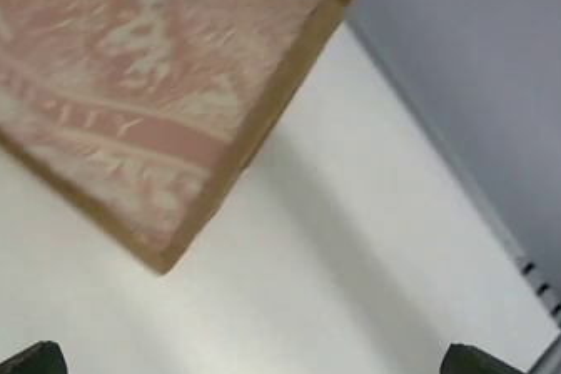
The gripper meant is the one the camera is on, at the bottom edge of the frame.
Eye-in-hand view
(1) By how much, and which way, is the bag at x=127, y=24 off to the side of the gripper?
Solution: left by 6.6 cm
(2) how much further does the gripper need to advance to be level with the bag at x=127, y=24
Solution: approximately 21.2 cm
